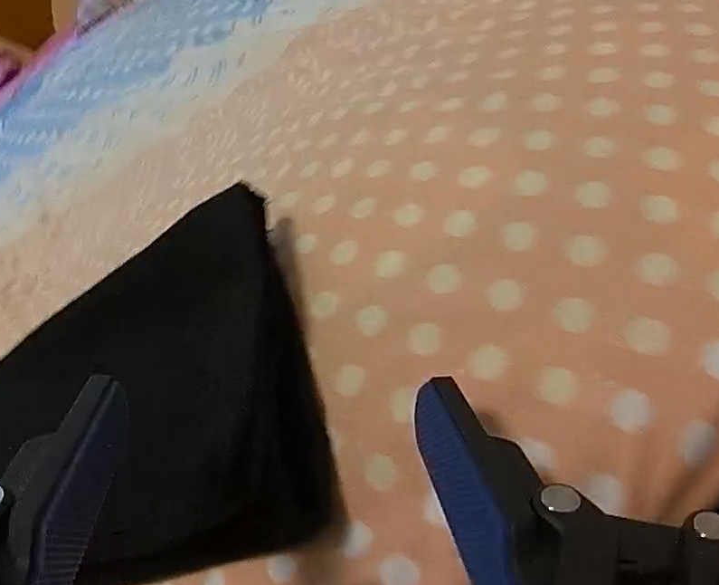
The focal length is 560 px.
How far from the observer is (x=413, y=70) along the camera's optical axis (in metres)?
0.26

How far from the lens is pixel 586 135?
0.17 metres

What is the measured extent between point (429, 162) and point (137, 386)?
13.5 centimetres

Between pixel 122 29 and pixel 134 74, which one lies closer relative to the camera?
pixel 134 74

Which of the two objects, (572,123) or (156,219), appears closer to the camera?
(572,123)

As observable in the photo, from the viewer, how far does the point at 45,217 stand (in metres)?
0.49

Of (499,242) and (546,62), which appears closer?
(499,242)

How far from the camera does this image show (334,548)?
5.39 inches

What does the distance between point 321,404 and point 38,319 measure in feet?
0.81

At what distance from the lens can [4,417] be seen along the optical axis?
230 millimetres

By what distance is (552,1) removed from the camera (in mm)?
242

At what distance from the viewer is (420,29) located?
29.9 cm

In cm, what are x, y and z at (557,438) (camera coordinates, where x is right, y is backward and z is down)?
(4.7, -12.3, 3.5)

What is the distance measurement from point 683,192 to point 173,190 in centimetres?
29.6

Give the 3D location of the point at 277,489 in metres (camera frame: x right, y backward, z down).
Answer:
(-0.021, -0.143, 0.054)

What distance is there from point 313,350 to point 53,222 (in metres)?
0.41

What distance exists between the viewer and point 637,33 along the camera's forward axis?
190mm
